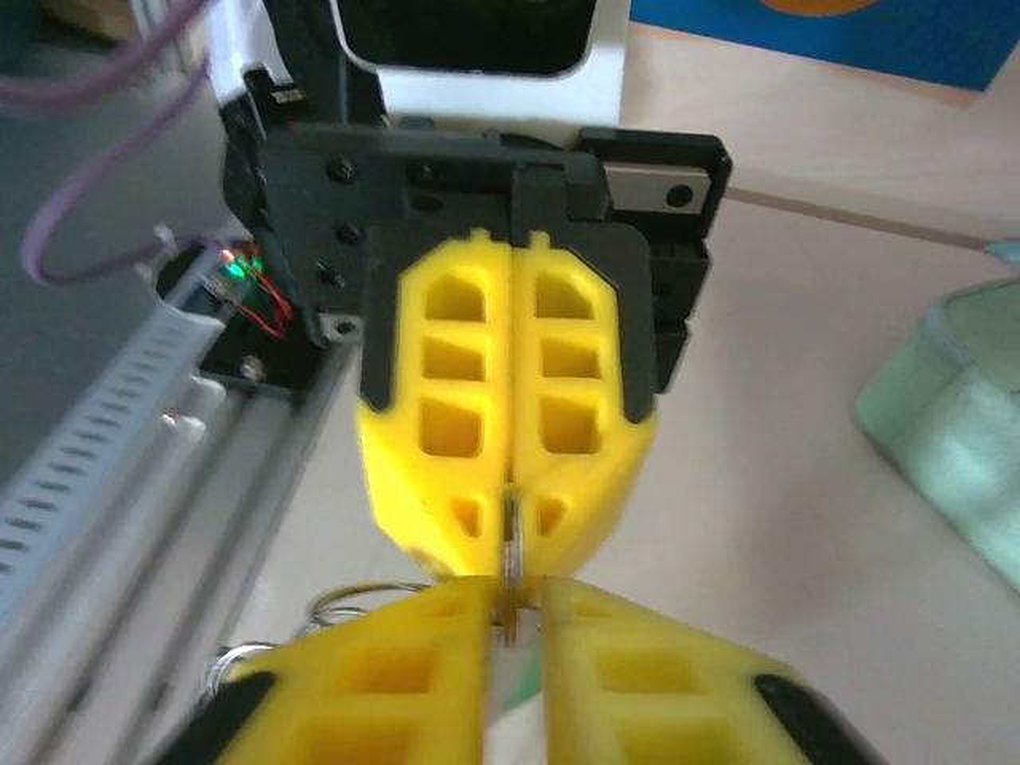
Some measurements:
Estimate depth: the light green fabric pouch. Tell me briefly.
Roughly 36.6 cm.

